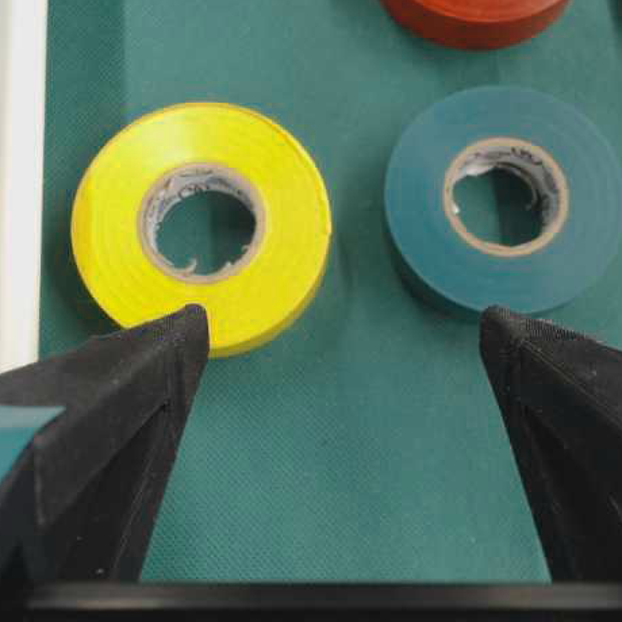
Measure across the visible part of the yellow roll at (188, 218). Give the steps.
Real span ≈ 7.3 cm
Opposite edges: (82, 182), (324, 264)
Apparent span = √((324 - 82)² + (264 - 182)²) = 256 px
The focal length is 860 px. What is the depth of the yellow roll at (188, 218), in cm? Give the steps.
Depth = focal length · real span / apparent span = 860 · 7.3 / 256 = 24.5 cm
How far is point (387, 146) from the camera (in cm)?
27.1
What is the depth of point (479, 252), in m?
0.25
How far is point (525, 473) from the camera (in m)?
0.14
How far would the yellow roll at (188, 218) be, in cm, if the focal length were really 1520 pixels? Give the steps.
Depth = focal length · real span / apparent span = 1520 · 7.3 / 256 = 43.3 cm
